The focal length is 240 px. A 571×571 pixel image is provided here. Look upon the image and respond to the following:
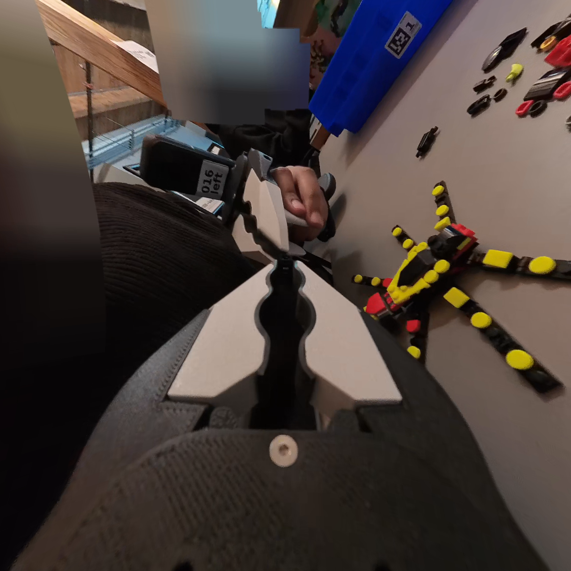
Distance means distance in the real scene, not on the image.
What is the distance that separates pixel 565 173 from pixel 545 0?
0.171m

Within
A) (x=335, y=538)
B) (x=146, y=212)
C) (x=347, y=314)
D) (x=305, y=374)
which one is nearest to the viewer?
(x=335, y=538)

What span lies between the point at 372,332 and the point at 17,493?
218 mm

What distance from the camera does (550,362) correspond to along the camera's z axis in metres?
0.099

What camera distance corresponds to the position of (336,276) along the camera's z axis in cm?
30.2

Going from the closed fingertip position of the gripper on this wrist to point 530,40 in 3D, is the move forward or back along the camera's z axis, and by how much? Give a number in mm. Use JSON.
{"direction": "forward", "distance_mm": 22}

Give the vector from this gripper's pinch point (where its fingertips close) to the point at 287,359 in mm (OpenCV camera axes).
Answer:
(1, 79, 56)

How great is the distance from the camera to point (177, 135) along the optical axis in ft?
15.322

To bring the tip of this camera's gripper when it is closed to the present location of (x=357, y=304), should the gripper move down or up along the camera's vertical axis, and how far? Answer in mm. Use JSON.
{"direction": "down", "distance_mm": 33}

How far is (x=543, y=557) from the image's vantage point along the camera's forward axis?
0.082 meters

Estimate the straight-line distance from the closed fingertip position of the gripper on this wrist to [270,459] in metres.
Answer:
0.115

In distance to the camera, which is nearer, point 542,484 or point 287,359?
point 542,484

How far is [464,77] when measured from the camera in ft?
0.744

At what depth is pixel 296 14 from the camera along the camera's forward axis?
425 millimetres

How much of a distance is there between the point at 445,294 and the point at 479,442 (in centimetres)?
7.3

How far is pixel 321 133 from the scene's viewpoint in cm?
68.9

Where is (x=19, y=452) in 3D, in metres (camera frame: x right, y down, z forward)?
(-0.158, 0.099, 0.142)

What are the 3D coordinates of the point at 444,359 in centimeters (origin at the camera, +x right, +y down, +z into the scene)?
(9.2, 4.3, 13.8)

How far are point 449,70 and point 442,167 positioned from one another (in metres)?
0.144

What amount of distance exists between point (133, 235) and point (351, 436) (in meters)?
0.262

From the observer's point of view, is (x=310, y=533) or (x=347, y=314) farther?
(x=347, y=314)

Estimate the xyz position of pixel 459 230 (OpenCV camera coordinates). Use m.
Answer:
(0.103, -0.033, 0.142)

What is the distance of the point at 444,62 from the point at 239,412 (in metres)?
0.401

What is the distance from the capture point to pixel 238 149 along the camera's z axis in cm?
102.8

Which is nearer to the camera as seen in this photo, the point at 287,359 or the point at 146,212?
the point at 287,359

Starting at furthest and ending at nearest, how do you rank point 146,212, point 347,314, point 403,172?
point 146,212 > point 403,172 > point 347,314

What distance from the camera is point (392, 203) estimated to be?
0.827 feet
